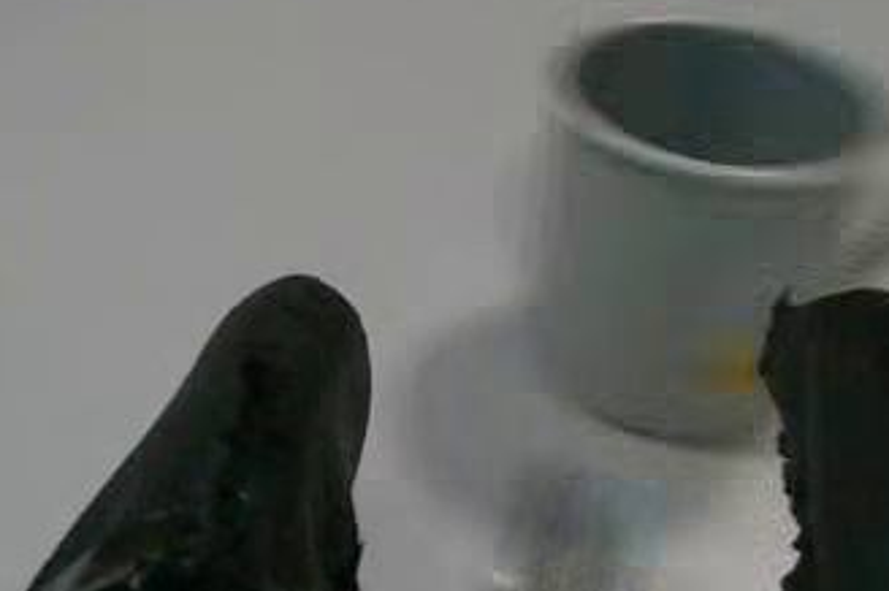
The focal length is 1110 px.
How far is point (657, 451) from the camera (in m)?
0.278
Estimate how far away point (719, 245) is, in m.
0.233
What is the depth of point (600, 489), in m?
0.268
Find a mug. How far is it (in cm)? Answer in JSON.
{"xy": [730, 174], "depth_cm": 22.7}
